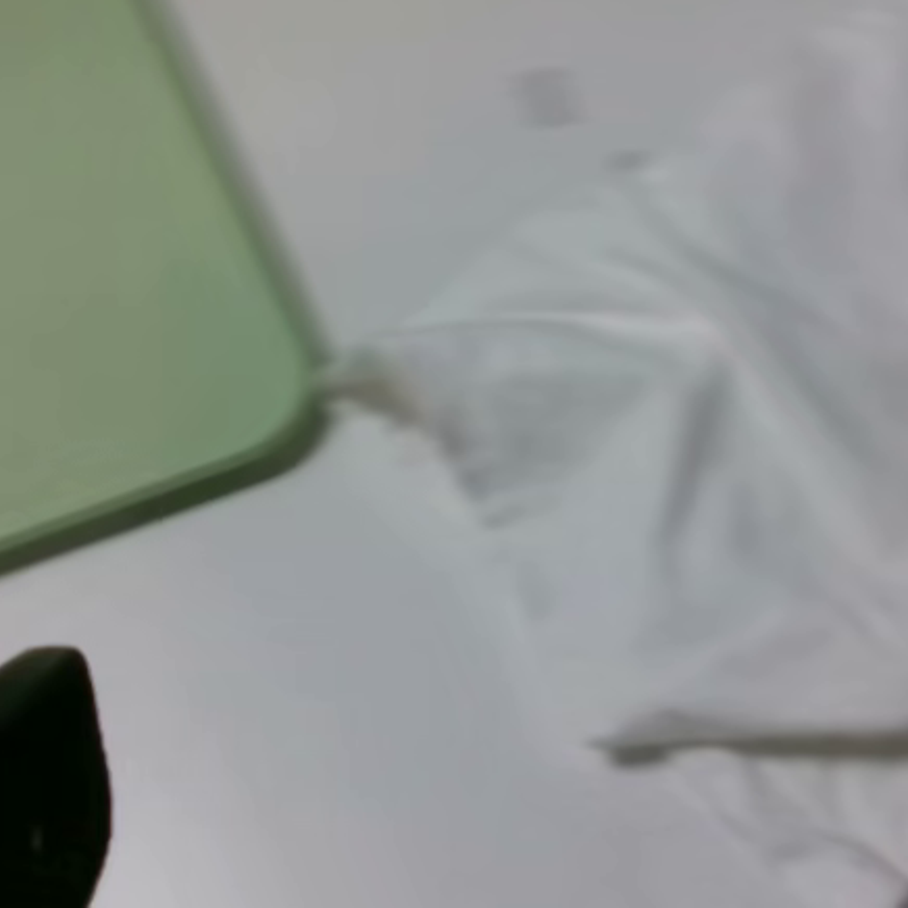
gap fingertips the shirt located at x=834, y=386: 12.0 in
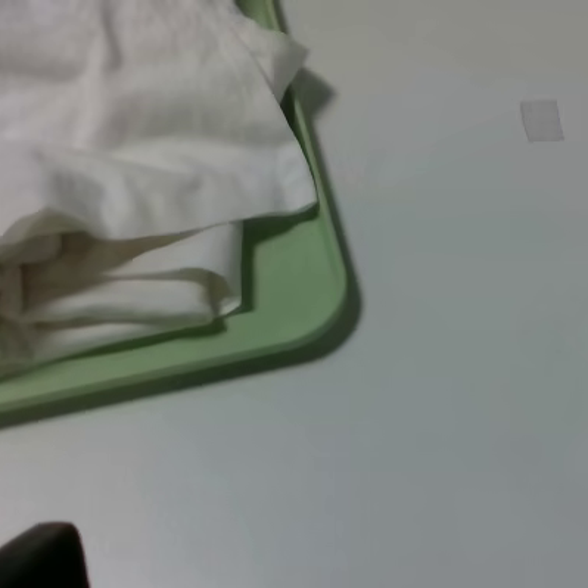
gap fingertips the tray located at x=296, y=317: 11.7 in
